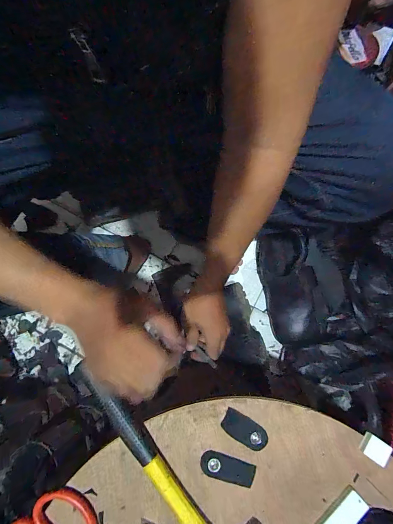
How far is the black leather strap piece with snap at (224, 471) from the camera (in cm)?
32.3
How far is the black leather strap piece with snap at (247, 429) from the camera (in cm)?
33.2
